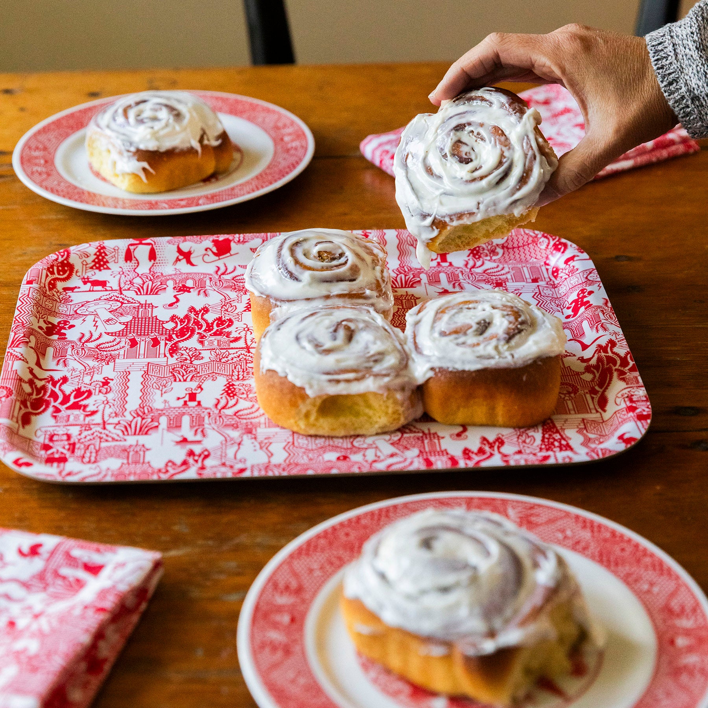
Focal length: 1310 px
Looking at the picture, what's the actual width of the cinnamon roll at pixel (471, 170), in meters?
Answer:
approx. 0.083 meters
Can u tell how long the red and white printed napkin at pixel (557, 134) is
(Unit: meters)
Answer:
approx. 0.231 meters
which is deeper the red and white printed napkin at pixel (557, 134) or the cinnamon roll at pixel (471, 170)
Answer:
the red and white printed napkin
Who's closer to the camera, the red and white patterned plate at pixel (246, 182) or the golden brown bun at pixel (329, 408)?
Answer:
the golden brown bun
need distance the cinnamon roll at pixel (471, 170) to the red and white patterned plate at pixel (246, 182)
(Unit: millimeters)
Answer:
approx. 208 millimeters
